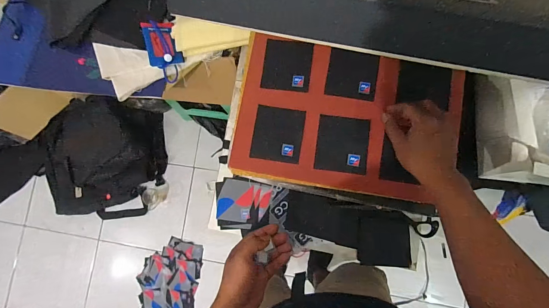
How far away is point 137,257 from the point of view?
1.43 m

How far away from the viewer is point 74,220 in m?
1.33

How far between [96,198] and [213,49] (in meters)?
1.03

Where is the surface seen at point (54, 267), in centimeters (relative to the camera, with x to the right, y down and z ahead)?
(-106.0, 54.8, 137.7)

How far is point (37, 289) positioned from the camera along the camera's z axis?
136.8 cm

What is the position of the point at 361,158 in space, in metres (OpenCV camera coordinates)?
(0.153, 0.008, 0.502)

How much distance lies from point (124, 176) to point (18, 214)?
0.59 metres

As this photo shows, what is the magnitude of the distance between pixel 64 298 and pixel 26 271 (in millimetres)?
214

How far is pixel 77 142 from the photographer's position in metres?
1.28

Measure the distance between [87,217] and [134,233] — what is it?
0.766 feet

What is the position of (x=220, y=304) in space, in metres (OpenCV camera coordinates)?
(-0.072, 0.198, 0.376)

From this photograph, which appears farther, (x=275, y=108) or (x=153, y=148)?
(x=153, y=148)

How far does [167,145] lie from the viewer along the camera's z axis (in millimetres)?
1347

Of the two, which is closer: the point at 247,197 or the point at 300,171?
the point at 300,171

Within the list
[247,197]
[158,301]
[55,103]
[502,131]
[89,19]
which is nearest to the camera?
[502,131]

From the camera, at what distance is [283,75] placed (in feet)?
1.75

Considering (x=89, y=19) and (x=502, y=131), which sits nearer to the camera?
(x=502, y=131)

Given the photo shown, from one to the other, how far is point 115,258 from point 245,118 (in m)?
1.24

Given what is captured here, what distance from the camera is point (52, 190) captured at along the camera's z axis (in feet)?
4.37

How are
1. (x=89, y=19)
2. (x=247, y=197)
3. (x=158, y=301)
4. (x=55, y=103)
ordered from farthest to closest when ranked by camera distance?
(x=55, y=103) > (x=158, y=301) > (x=89, y=19) > (x=247, y=197)

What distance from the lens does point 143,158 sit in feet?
4.34

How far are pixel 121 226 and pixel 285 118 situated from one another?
3.787ft

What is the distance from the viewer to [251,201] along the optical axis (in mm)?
651
